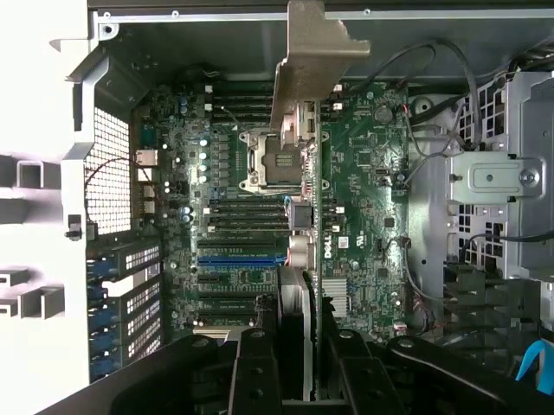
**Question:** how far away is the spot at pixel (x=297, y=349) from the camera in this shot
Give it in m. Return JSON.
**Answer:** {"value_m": 0.12}

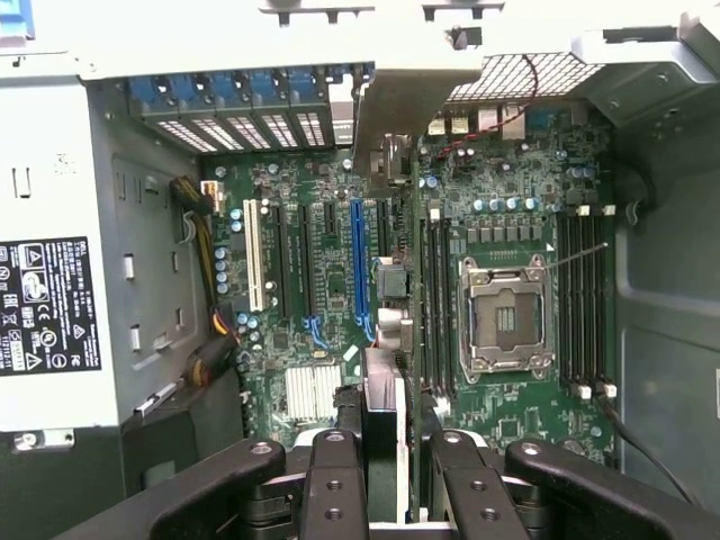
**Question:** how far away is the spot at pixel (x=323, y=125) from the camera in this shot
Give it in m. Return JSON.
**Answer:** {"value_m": 0.28}

